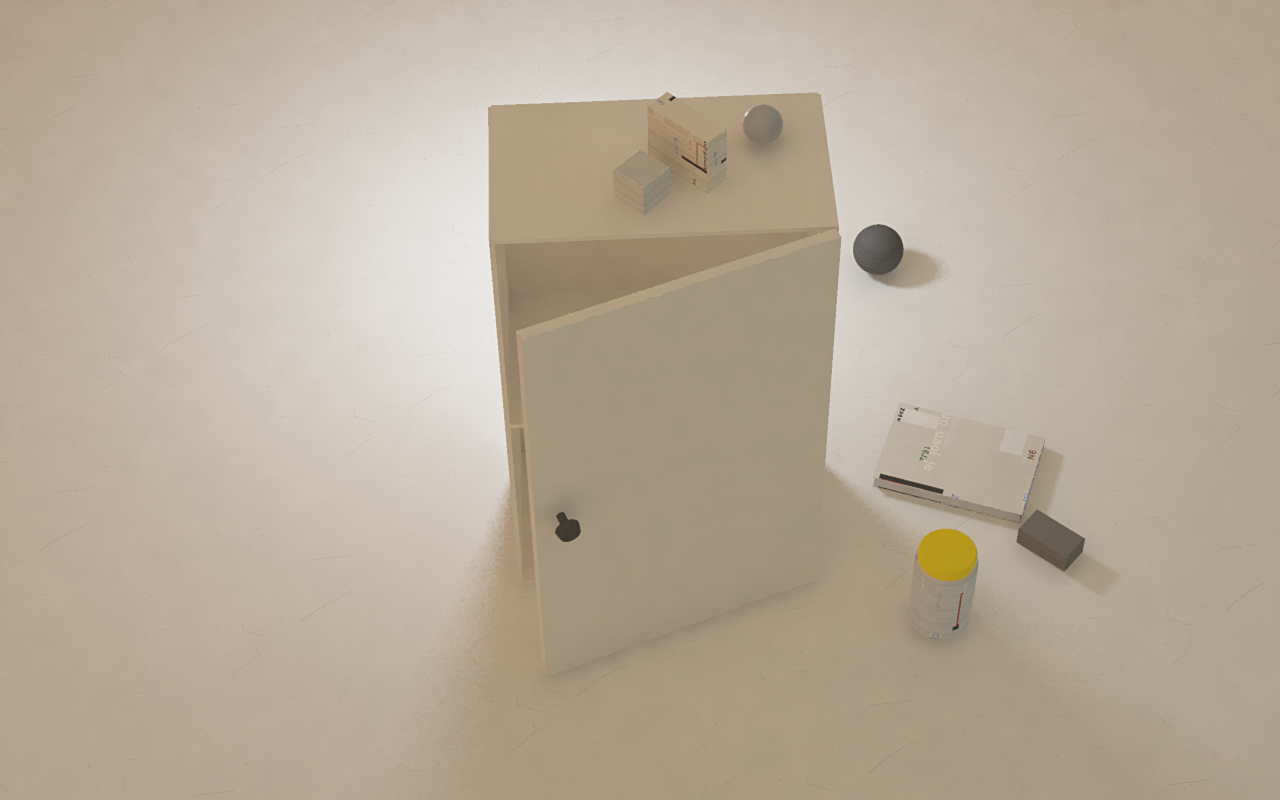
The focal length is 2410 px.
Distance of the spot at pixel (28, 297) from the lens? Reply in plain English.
3.18 metres or so.
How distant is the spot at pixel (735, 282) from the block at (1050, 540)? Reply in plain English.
About 0.67 metres.
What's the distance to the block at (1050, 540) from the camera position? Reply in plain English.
I'd estimate 2.86 metres.
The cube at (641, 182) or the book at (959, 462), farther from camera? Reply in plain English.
The book, by depth.
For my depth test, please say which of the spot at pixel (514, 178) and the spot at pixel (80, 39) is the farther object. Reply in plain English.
The spot at pixel (80, 39) is the more distant one.
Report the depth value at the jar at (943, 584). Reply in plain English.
Roughly 2.72 metres.
